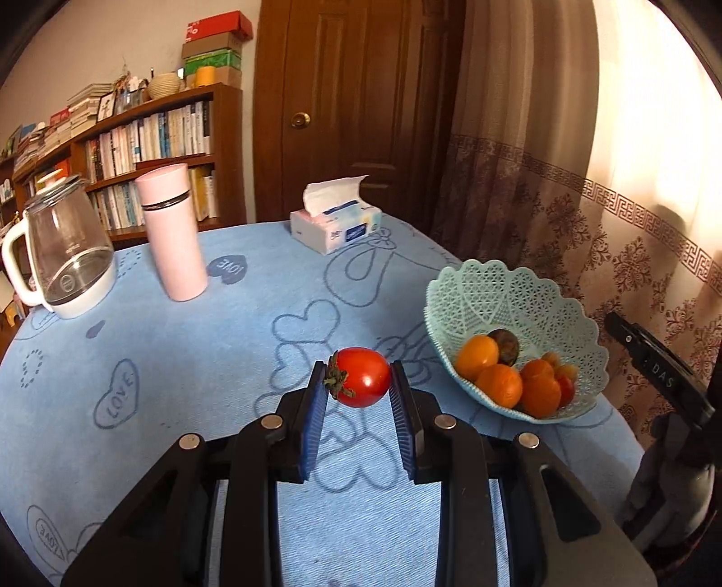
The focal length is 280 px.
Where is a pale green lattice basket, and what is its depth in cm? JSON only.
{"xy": [519, 289], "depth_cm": 31.1}
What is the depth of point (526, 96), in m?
0.528
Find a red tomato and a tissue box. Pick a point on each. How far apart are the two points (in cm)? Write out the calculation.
Red tomato: at (363, 377), depth ~ 10.7 cm
Tissue box: at (336, 224), depth ~ 39.6 cm
Offset in the image plane ~ 14.3 cm
Depth offset = 39.6 - 10.7 = 28.9 cm
Straight-line distance = sqrt(offset in the image plane**2 + depth offset**2) = sqrt(14.3**2 + 28.9**2) = 32.2 cm
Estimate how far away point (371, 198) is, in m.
1.143
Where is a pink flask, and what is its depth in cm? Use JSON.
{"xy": [172, 235], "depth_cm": 25.1}
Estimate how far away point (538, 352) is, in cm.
27.1
